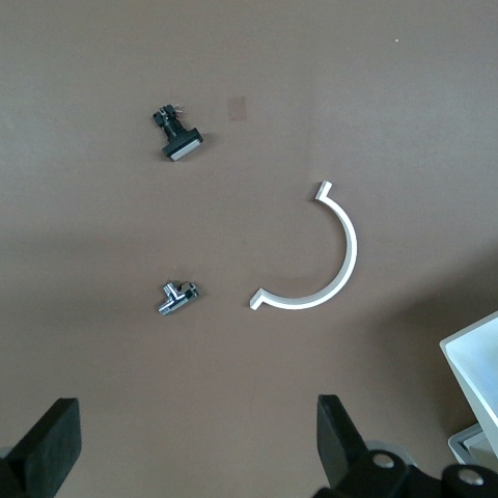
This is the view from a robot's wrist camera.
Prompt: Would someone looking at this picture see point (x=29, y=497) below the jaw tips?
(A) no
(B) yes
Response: B

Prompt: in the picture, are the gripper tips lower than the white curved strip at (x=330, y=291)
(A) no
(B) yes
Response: B

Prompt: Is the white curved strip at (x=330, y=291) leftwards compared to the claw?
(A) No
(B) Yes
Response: A

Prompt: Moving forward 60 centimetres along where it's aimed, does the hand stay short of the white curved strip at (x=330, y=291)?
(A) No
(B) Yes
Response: A

